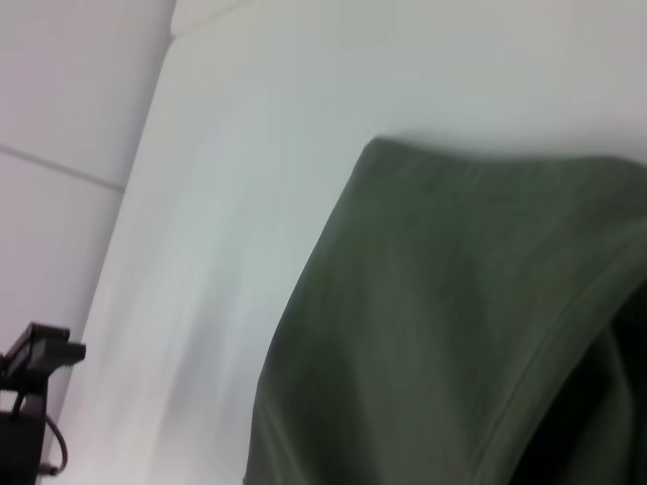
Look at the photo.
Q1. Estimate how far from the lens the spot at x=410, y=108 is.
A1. It's 40.2 cm away.

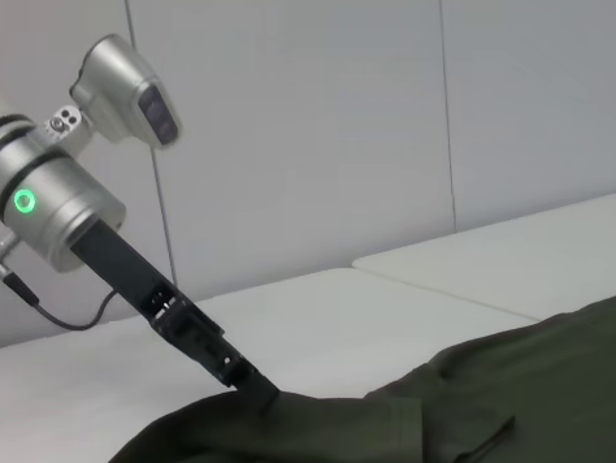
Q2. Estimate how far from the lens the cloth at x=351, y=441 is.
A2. It's 44.5 cm away.

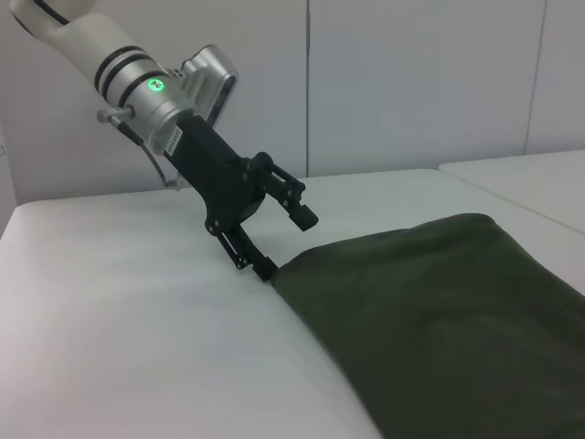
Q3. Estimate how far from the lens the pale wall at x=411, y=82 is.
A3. It's 84.7 cm away.

